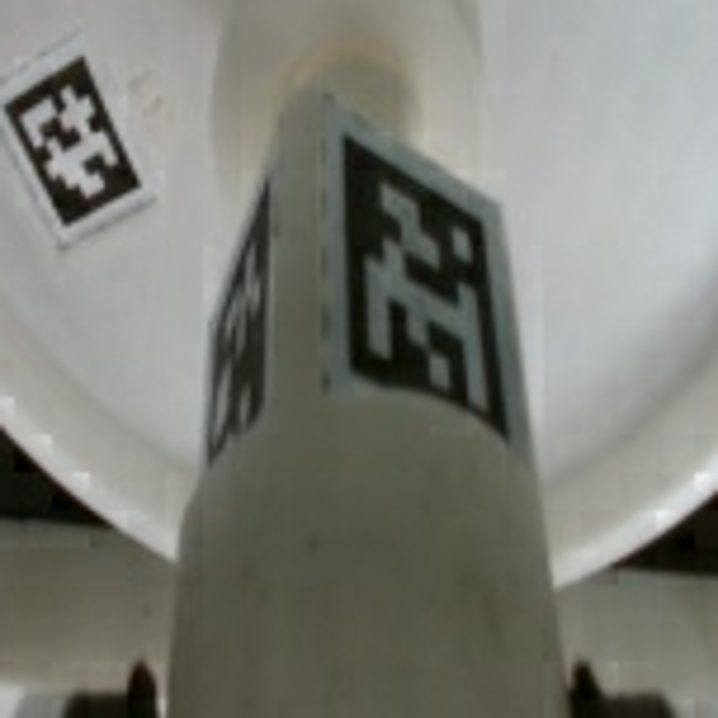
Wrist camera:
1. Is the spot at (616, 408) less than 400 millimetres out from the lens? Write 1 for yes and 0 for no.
1
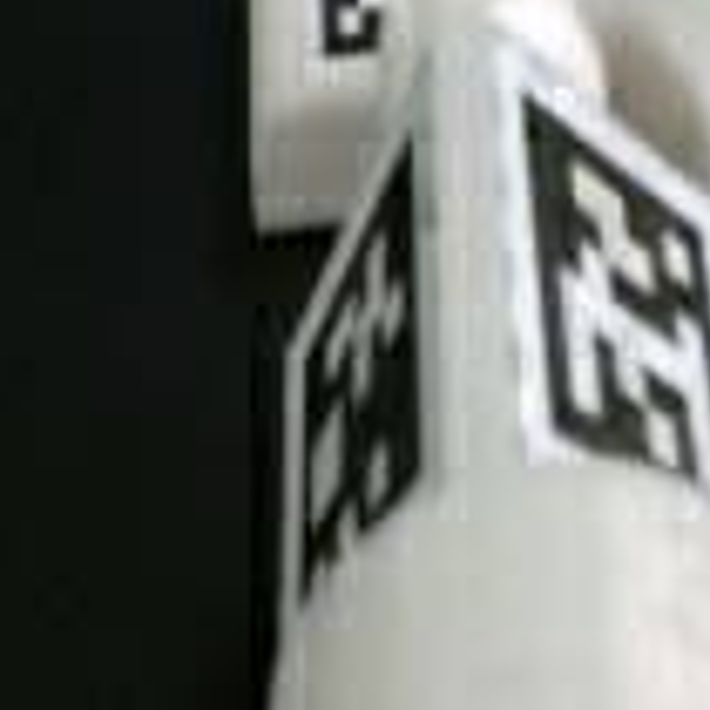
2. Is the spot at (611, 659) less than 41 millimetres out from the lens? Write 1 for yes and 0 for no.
0
